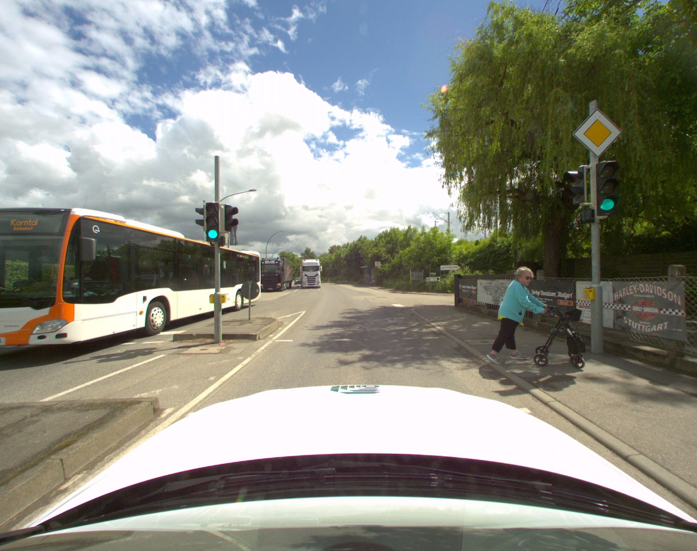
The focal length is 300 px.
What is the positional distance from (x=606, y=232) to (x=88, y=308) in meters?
20.0

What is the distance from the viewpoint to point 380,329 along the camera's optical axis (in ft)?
27.1

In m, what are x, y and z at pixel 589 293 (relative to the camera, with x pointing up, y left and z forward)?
(-0.31, -4.13, 5.09)

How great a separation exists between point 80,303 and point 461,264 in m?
32.2

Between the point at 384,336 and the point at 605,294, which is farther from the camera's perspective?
the point at 384,336

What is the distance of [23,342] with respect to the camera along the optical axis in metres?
5.70

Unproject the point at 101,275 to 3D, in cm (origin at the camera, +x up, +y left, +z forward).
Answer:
(-1, 558, 685)

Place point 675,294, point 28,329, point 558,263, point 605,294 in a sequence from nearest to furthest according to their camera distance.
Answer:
point 675,294 < point 605,294 < point 28,329 < point 558,263

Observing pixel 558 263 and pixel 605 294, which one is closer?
pixel 605 294

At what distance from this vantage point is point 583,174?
16.5ft

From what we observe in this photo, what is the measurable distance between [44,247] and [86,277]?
1027 millimetres

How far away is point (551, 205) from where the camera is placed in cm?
1366

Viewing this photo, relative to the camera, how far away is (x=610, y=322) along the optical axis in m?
5.19

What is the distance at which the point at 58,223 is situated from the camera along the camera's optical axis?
19.9 feet

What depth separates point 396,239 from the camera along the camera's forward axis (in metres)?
44.0

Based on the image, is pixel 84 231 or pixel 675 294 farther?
pixel 84 231

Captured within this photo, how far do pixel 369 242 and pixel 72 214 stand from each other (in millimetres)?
47920

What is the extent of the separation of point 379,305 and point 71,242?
11768 mm

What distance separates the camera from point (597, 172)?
16.0ft

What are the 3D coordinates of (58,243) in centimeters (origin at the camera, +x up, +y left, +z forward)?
(63, 585, 613)

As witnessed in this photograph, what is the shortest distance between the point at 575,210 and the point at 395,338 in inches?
532

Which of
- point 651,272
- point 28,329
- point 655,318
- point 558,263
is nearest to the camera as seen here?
point 655,318

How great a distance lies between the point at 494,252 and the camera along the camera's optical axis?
30952 mm
